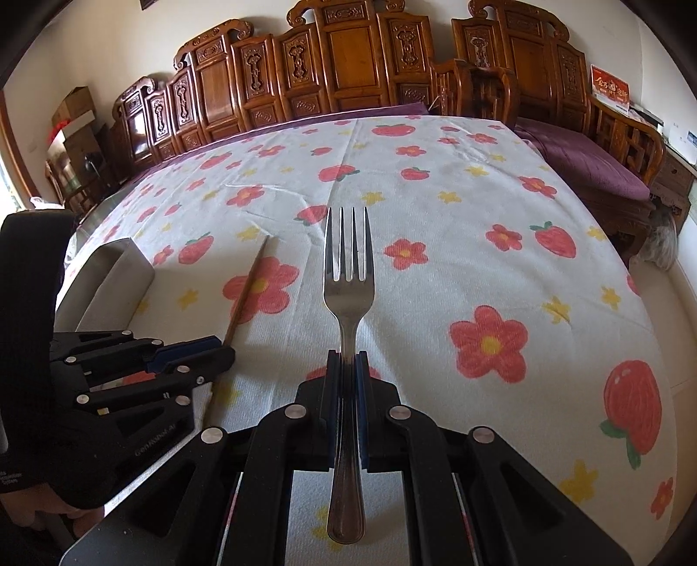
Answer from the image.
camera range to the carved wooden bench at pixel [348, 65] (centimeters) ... 84.2
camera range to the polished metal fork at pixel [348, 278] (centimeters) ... 14.6
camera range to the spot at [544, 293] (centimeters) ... 16.5
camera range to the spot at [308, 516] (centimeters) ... 10.5
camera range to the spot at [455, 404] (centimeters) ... 13.3
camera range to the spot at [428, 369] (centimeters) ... 15.0
